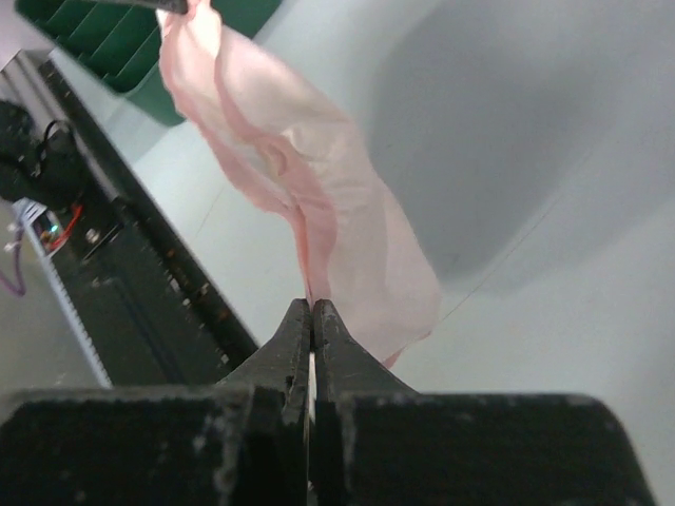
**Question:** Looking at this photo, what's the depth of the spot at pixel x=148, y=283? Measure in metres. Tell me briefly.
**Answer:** In this image, the depth of the spot at pixel x=148, y=283 is roughly 0.482 m.

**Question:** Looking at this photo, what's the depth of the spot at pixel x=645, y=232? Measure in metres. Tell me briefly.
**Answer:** In this image, the depth of the spot at pixel x=645, y=232 is roughly 0.353 m.

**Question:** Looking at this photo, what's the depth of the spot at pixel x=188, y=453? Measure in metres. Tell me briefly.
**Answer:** In this image, the depth of the spot at pixel x=188, y=453 is roughly 0.031 m.

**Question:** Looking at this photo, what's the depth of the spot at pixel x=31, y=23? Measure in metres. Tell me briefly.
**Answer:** In this image, the depth of the spot at pixel x=31, y=23 is roughly 0.546 m.

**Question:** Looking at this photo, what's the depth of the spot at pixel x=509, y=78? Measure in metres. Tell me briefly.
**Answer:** In this image, the depth of the spot at pixel x=509, y=78 is roughly 0.421 m.

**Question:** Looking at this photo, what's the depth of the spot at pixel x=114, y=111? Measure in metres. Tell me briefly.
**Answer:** In this image, the depth of the spot at pixel x=114, y=111 is roughly 0.580 m.

